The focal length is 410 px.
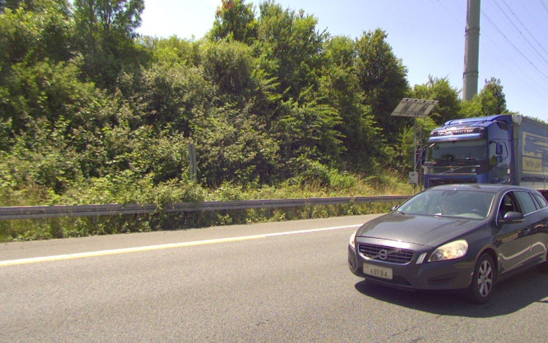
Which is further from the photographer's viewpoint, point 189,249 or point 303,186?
point 303,186

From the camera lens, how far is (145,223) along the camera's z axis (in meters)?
12.0

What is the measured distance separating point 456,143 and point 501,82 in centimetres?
5549

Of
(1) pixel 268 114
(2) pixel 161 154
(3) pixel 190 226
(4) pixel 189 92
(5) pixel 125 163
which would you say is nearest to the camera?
(3) pixel 190 226

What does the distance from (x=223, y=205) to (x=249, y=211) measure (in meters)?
1.05

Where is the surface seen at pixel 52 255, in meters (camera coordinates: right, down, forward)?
(-4.23, 1.55, 7.73)

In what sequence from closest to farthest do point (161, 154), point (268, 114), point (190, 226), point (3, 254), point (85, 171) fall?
point (3, 254) → point (190, 226) → point (85, 171) → point (161, 154) → point (268, 114)

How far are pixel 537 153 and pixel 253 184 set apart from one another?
1180 centimetres

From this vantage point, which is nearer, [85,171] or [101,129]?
[85,171]

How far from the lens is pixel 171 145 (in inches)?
665

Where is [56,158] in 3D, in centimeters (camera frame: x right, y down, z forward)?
(-704, -42, 1312)

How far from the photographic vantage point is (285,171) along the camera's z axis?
2061 centimetres

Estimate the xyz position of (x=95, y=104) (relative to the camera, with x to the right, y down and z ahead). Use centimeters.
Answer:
(-698, -251, 1591)

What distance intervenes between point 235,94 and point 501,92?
2126 inches

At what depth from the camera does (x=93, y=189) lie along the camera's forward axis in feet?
39.9

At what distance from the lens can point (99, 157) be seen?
14.4m

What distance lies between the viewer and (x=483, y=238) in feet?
16.7

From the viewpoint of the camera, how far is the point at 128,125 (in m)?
16.6

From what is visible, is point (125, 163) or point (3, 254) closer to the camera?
point (3, 254)

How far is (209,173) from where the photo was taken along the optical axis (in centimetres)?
1742

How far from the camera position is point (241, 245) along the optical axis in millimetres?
9235

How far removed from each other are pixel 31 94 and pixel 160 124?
5873mm

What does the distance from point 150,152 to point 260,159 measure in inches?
205
